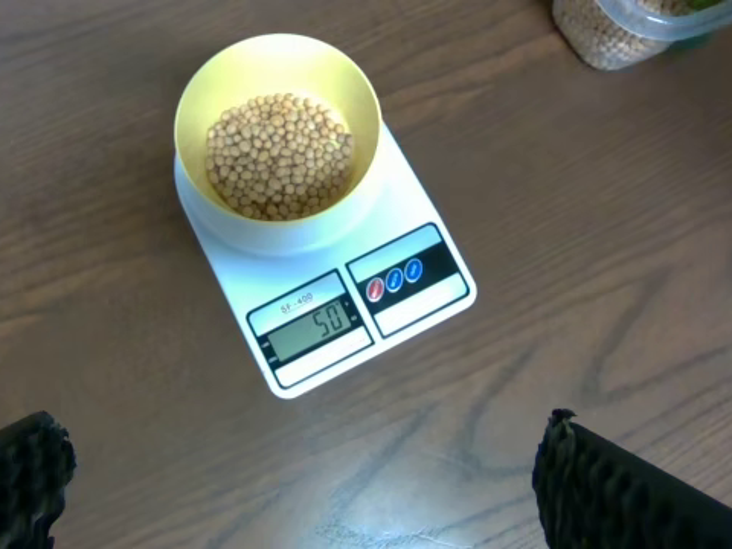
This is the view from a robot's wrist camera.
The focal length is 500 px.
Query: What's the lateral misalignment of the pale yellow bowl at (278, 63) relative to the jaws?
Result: left: 18 mm
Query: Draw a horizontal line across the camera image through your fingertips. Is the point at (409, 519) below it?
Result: yes
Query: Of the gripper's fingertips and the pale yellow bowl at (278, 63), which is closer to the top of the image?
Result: the pale yellow bowl at (278, 63)
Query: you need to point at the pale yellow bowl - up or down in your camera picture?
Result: up
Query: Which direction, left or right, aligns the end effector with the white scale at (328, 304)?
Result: right
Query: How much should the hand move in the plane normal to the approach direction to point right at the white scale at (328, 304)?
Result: right: 14 mm, down: 87 mm
